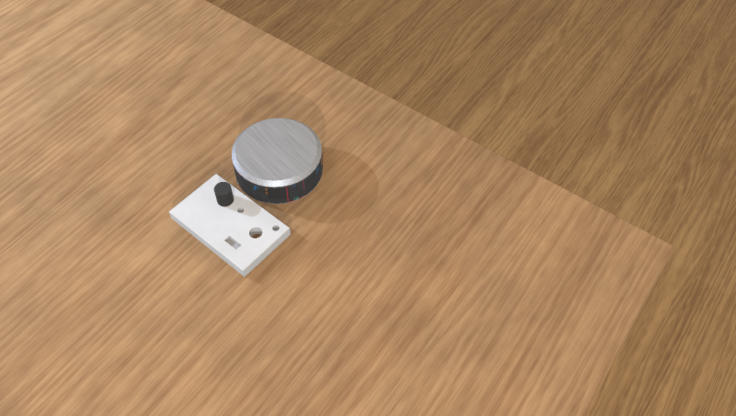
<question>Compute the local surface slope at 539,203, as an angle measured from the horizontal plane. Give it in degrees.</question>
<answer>0</answer>
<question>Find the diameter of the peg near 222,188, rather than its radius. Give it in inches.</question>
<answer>0.6</answer>
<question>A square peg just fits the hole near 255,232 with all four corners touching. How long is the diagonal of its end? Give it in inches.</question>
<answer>0.5</answer>
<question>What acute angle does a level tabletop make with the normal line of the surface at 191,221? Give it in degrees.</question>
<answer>89</answer>
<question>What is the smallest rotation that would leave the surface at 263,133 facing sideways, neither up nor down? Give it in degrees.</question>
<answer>90</answer>
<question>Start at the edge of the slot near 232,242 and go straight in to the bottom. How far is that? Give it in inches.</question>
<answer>0.2</answer>
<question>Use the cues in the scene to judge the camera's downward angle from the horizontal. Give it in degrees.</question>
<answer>55</answer>
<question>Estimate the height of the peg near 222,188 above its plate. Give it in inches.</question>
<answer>0.7</answer>
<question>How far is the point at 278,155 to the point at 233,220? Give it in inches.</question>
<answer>2.9</answer>
